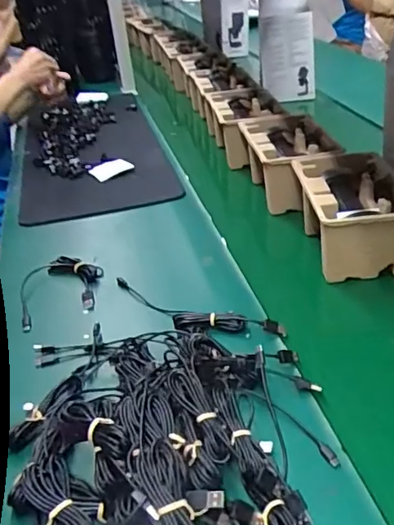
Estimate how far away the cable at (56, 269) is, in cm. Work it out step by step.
Endpoints: (20, 302), (104, 274)
True size ~ 12.4 cm
Apparent size = sqrt((104 - 20)**2 + (302 - 274)**2) = 89 px
Focal length ~ 540 px
Depth = focal length * true size / apparent size = 540 * 12.4 / 89 = 75.2 cm
